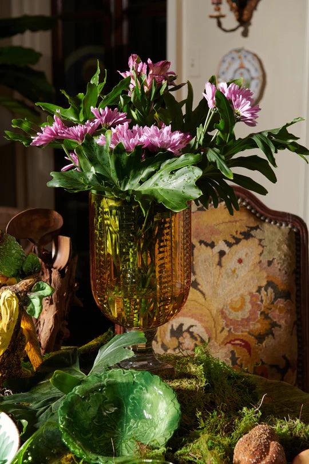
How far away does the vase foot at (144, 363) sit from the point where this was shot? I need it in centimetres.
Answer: 137cm.
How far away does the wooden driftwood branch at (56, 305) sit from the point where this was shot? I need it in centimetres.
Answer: 157cm.
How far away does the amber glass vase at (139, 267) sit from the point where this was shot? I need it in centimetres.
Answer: 130cm.
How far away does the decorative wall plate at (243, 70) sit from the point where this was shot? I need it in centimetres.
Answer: 320cm.
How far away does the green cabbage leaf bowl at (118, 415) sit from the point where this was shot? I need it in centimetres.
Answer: 121cm.
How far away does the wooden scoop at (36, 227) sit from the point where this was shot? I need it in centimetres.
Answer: 158cm.
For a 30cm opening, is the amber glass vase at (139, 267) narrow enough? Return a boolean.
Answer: True
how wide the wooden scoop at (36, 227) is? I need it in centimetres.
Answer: 10cm.
